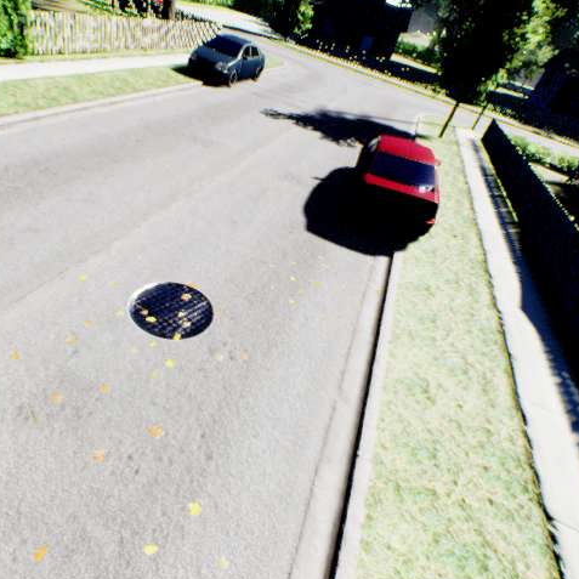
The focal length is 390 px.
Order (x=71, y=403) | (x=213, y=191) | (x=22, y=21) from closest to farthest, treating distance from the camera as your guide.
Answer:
1. (x=71, y=403)
2. (x=213, y=191)
3. (x=22, y=21)

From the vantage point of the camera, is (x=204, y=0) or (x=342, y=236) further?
(x=204, y=0)

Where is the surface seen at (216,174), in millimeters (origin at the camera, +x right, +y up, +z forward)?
(-1758, 2762, 9114)

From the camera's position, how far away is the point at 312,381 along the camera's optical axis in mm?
5076

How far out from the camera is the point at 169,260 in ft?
19.9

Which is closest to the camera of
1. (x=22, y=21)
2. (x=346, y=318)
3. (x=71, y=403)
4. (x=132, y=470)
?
(x=132, y=470)

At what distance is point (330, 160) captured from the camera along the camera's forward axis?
488 inches

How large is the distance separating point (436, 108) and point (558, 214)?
21569mm

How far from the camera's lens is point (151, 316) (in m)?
5.05

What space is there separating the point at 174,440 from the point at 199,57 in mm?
16007

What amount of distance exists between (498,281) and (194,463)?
763 centimetres

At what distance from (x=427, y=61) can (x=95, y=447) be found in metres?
82.6

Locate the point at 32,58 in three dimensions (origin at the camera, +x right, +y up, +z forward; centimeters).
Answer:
(-846, 758, 1198)

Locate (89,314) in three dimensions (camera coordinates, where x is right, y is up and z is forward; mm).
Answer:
(-2541, -320, 4740)

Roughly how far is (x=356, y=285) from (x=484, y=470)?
3.42m

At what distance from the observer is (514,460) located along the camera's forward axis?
496 centimetres

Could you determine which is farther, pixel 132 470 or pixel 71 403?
pixel 71 403

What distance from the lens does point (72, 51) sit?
1398 cm

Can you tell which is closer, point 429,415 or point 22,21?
point 429,415

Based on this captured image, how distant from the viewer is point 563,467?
202 inches

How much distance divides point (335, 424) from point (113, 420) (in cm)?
248

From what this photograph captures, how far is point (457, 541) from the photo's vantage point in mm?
3935

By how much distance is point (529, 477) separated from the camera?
4834mm
